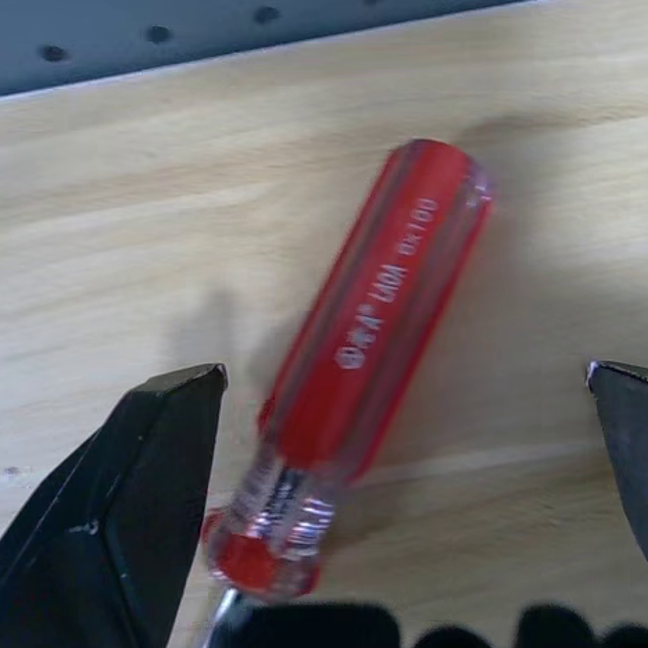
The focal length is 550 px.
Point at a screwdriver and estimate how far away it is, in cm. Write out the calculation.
Location: (372, 346)
Edges: (243, 590), (452, 146)
Size in the image = √((452 − 243)² + (590 − 146)²) = 491 px
Real size ≈ 9.0 cm
Distance = focal length × real size ÷ size in the image = 550 × 9.0 ÷ 491 = 10.1 cm
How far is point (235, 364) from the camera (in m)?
0.119
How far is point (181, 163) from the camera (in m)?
0.129
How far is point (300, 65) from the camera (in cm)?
13.1
